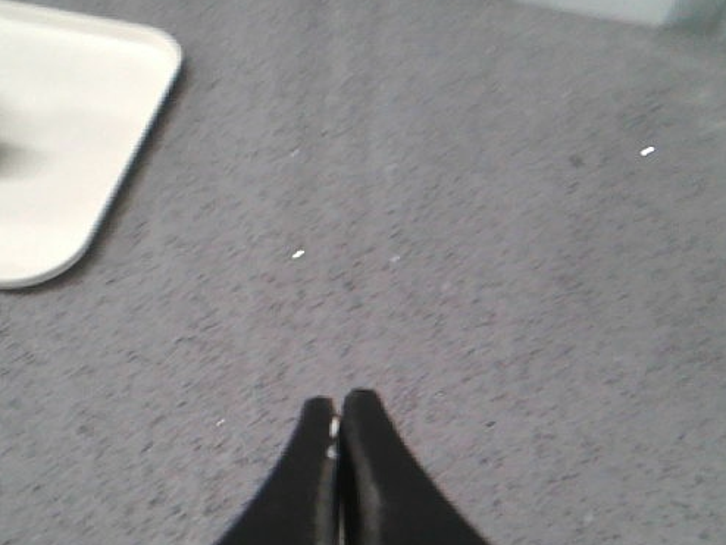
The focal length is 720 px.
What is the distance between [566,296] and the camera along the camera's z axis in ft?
1.280

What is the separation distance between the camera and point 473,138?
46.7cm

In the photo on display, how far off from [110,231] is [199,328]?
0.079 metres

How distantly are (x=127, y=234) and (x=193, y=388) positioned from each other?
101 millimetres

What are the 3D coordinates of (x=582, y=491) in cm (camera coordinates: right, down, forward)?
(9.4, 9.4, 32.0)

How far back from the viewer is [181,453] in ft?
0.999

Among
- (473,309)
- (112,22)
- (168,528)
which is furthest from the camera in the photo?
(112,22)

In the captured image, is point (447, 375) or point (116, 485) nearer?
point (116, 485)

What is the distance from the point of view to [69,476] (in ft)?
0.956

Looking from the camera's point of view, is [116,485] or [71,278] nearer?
[116,485]

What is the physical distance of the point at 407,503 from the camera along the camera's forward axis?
8.1 centimetres

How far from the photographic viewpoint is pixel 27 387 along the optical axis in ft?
1.028

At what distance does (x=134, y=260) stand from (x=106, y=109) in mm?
123

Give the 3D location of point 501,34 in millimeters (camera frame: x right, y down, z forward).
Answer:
(105, -181, 551)

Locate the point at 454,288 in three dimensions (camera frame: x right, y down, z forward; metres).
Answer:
(0.048, 0.008, 0.383)

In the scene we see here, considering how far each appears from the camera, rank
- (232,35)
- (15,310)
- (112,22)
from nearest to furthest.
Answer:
1. (15,310)
2. (112,22)
3. (232,35)

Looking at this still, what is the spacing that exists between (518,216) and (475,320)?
0.280 ft

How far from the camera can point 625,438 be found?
0.339 meters

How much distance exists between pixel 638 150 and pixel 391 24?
201 millimetres

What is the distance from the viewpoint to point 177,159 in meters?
0.418

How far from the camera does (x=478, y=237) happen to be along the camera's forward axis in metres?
0.410

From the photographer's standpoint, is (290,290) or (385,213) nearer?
(290,290)

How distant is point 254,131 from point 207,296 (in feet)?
0.429
